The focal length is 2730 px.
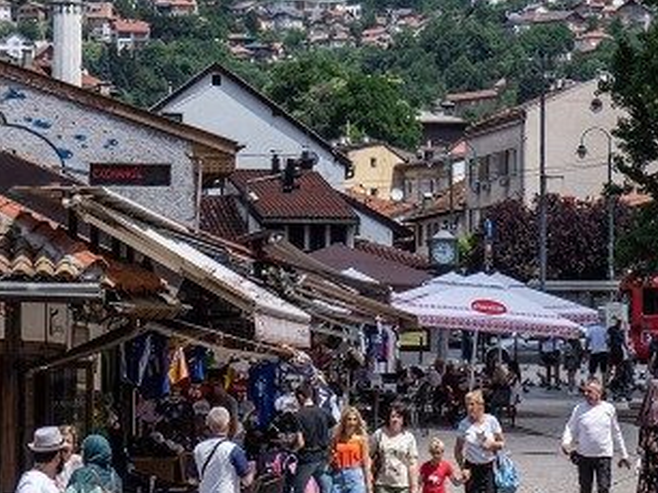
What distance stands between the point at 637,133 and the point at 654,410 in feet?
77.9

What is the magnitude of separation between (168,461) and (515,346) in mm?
45401

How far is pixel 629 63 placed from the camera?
5420cm

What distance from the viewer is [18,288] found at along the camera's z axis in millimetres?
22513

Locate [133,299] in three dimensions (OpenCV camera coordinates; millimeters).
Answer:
(-1762, 474, 24605)

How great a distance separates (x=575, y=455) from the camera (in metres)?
28.3

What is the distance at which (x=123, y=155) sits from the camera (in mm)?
36080

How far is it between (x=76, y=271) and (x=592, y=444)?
732 centimetres

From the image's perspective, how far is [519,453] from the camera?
4145cm

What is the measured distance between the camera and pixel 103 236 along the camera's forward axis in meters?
25.5

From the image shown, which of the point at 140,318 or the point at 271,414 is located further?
the point at 271,414

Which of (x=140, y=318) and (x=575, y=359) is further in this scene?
(x=575, y=359)

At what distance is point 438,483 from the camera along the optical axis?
27.4 meters

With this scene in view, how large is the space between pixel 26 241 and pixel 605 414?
742 centimetres

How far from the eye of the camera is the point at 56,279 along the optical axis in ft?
74.5

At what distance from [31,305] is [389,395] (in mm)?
23009

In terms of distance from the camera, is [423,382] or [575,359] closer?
[423,382]

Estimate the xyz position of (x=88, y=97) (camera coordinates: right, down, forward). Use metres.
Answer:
(-3.13, -1.94, 35.54)

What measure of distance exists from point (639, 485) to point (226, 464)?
11.2 meters

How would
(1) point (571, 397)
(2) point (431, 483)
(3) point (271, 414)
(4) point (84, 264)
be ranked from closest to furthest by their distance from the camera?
(4) point (84, 264) < (2) point (431, 483) < (3) point (271, 414) < (1) point (571, 397)

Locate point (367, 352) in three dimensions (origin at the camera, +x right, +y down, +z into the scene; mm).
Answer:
(799, 2200, 56567)

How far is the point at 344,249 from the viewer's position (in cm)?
5139

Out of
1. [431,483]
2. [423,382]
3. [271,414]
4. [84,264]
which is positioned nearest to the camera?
[84,264]
